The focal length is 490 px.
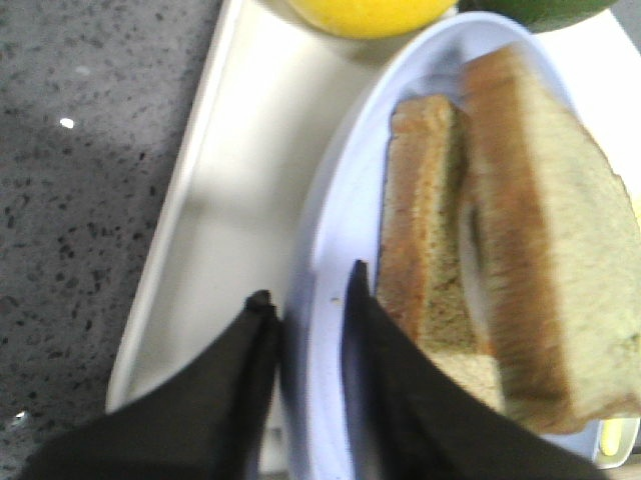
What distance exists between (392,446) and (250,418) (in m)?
0.03

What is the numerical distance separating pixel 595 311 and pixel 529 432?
10.4cm

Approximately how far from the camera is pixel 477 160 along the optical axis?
0.15 meters

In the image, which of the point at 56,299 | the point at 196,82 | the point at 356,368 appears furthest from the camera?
the point at 196,82

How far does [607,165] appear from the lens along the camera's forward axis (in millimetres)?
192

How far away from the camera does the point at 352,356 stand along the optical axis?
0.10 metres

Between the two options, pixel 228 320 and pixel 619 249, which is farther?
pixel 619 249

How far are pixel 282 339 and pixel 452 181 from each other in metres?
0.09

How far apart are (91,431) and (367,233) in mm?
116

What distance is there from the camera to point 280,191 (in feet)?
0.54

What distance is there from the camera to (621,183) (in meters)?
0.21

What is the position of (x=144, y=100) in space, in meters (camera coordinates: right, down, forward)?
(-0.049, -0.033, 0.137)

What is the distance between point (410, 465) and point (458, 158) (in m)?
0.12

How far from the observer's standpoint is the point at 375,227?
6.66 inches

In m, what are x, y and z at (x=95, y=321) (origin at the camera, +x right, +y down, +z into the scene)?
(-0.059, 0.027, 0.130)

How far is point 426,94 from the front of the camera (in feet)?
0.60

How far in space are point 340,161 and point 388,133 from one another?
0.06 meters

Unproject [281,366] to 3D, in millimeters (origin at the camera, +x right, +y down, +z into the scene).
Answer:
(-9, 34, 112)

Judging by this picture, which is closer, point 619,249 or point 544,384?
point 544,384

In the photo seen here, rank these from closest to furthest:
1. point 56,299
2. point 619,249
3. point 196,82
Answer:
point 56,299 → point 196,82 → point 619,249

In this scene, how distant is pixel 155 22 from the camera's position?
0.14 m

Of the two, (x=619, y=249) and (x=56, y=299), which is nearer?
(x=56, y=299)

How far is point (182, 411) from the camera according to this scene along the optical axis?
0.216 feet
